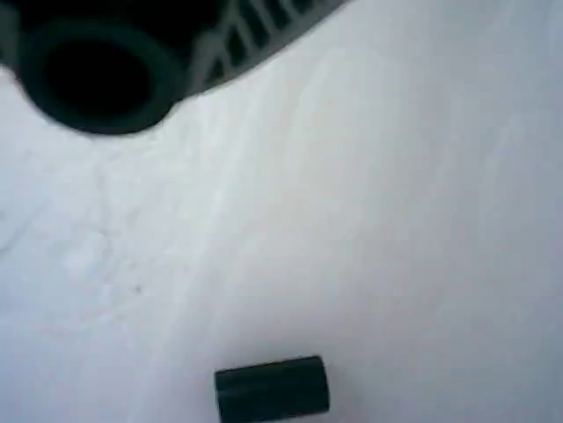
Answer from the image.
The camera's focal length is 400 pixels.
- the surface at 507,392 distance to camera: 28.8 cm
